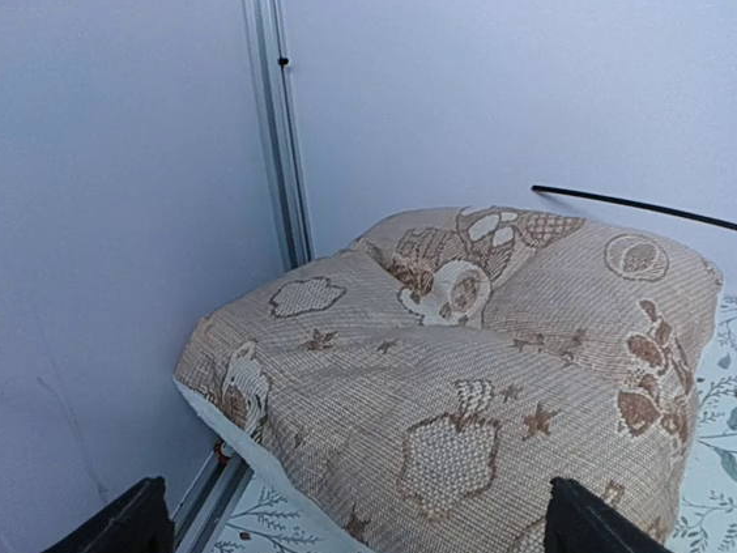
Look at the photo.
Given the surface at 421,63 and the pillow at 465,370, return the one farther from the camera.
The surface at 421,63

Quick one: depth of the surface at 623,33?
364 mm

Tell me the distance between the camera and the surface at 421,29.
411 mm

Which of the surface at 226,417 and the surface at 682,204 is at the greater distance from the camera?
The surface at 682,204

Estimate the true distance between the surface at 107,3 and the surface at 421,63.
307 mm

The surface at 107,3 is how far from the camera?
227 mm

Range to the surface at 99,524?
67 mm

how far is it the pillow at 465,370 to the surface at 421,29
358 mm

